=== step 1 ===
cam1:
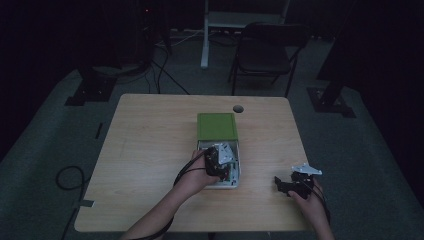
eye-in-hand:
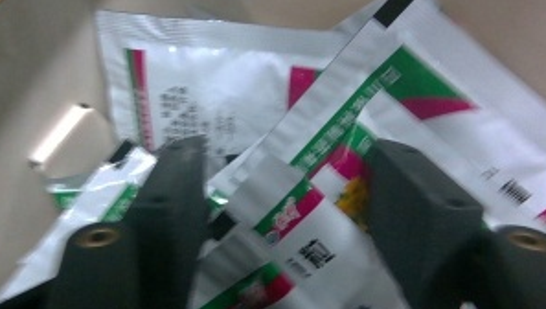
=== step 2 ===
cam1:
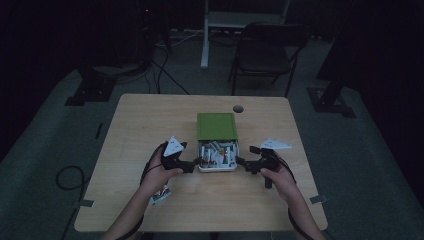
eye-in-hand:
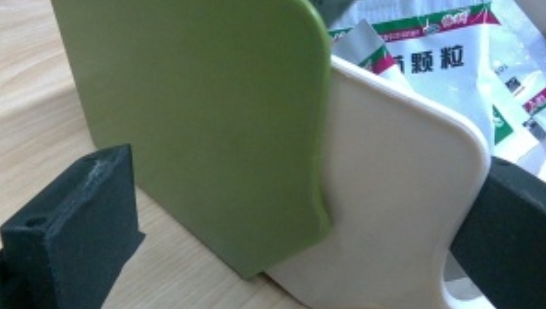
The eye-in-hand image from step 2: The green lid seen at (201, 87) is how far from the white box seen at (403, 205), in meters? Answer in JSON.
{"value_m": 0.069}

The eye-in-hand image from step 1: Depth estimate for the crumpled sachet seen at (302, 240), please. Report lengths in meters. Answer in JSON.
{"value_m": 0.098}

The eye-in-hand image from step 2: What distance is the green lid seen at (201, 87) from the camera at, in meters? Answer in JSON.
{"value_m": 0.123}

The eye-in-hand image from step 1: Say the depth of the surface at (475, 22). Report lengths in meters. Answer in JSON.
{"value_m": 0.087}

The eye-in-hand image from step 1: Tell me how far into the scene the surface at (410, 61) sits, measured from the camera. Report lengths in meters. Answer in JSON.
{"value_m": 0.092}

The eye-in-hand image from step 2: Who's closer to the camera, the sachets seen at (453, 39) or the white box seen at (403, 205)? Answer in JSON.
{"value": "white box"}

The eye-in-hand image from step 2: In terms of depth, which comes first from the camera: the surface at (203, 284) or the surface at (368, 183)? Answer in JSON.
{"value": "surface at (368, 183)"}

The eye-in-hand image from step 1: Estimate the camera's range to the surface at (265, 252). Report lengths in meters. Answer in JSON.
{"value_m": 0.097}

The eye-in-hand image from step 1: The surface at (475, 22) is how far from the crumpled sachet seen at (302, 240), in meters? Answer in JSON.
{"value_m": 0.061}

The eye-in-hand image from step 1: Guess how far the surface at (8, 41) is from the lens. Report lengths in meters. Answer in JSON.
{"value_m": 0.099}

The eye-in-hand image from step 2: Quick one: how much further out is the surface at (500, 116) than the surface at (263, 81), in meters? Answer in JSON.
{"value_m": 0.056}

